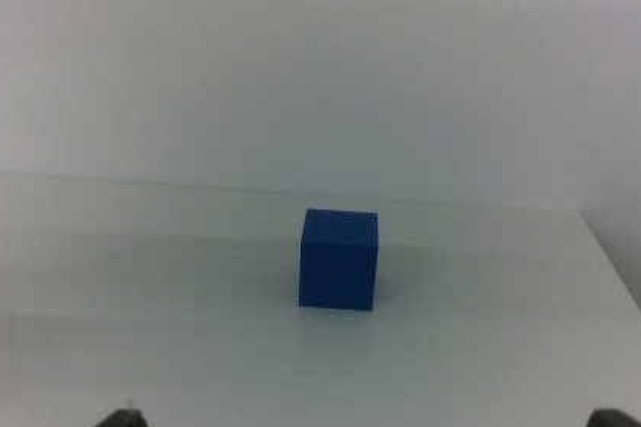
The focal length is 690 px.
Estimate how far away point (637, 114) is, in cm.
60.6
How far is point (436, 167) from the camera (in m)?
0.635
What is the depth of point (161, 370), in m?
0.406
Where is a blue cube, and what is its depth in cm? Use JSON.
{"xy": [339, 258], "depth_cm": 45.6}
